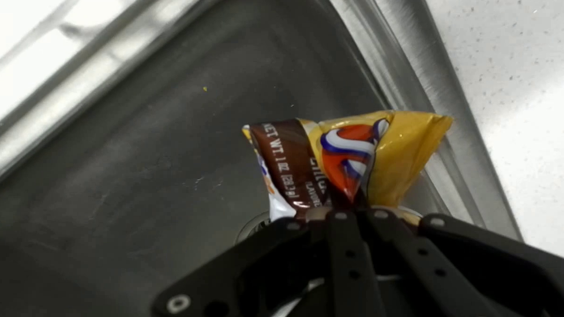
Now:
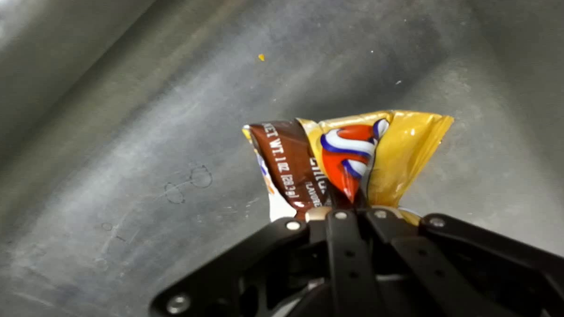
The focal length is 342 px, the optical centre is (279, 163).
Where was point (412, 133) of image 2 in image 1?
moved
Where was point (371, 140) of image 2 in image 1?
moved
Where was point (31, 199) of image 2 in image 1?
[46, 176]
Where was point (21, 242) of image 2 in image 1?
[36, 206]
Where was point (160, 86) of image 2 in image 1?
[139, 104]
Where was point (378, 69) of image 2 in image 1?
[280, 97]
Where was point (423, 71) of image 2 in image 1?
[307, 99]
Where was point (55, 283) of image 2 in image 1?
[58, 236]
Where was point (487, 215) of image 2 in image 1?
hidden
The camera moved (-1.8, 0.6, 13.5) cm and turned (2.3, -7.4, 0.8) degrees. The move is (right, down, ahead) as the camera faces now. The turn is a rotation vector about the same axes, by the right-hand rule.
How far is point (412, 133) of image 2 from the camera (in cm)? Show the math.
In image 1: it moved, so can't triangulate
Depth by eye ≈ 14.5 cm
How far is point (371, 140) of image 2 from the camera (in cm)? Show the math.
In image 1: it moved, so can't triangulate
Depth by eye ≈ 14.6 cm
